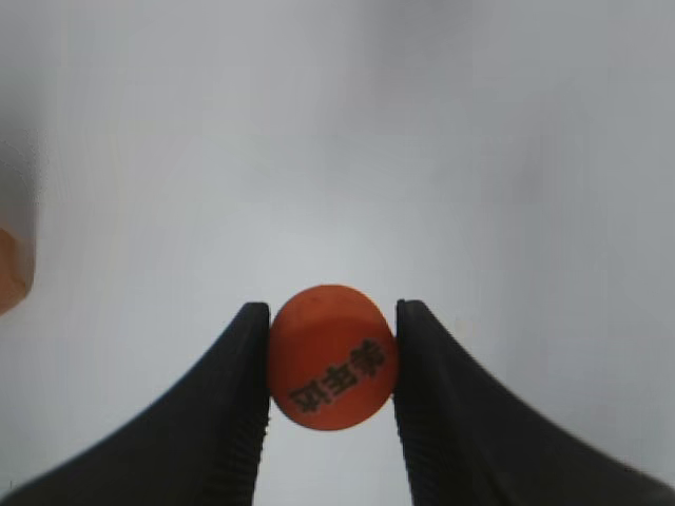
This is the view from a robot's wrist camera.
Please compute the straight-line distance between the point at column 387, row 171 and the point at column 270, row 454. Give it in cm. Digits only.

18

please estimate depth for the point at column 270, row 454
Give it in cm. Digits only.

30

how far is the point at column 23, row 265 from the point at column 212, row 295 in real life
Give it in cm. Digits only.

10

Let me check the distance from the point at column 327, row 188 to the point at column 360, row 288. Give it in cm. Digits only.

6

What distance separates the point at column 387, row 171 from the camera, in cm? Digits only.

27

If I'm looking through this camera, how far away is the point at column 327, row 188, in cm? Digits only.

27

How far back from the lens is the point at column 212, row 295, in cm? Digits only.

29

